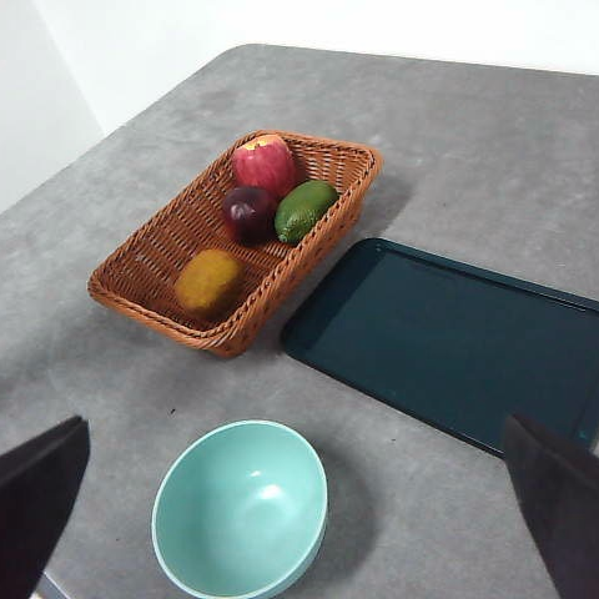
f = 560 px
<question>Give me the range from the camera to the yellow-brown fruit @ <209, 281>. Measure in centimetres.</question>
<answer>53.1 cm.</answer>
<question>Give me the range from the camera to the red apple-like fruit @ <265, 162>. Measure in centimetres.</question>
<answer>60.9 cm.</answer>
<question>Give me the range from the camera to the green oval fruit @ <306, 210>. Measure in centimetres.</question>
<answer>56.4 cm.</answer>
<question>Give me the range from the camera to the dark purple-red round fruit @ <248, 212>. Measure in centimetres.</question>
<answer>57.8 cm.</answer>
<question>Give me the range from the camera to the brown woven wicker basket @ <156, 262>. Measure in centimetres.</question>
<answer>60.5 cm.</answer>
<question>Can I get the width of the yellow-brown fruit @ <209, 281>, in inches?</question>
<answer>2.4 in.</answer>
